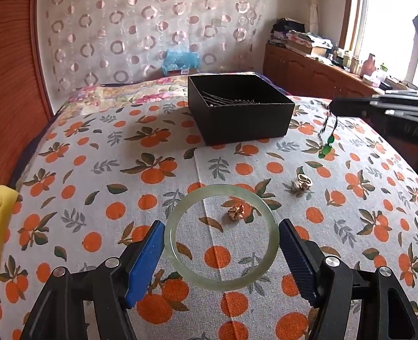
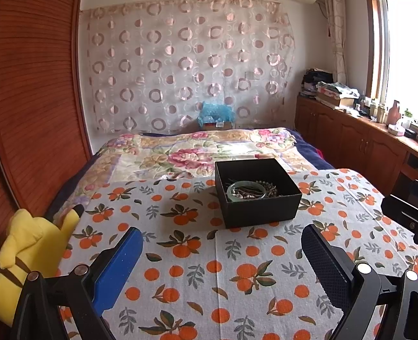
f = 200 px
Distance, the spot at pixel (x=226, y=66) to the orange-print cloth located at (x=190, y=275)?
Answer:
roughly 81.9in
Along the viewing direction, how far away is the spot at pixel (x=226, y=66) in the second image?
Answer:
roughly 74.8in
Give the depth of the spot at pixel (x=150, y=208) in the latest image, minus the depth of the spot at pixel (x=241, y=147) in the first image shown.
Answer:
3.9in
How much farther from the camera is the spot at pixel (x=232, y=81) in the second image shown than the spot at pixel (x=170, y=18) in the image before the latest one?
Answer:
19.0in
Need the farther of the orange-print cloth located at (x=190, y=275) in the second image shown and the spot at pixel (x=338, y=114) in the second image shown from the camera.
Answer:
the spot at pixel (x=338, y=114) in the second image shown
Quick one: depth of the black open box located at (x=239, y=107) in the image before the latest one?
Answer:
roughly 9.0in
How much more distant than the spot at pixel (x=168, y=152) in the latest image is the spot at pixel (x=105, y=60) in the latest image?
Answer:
roughly 15.9in
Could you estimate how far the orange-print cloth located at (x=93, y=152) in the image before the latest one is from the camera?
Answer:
roughly 9.6in
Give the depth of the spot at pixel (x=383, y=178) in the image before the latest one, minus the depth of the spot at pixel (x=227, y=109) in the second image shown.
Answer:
-71.0in
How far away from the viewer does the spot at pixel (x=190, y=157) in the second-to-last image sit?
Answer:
roughly 9.5in
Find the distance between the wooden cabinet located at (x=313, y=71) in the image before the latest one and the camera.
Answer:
roughly 55.1in
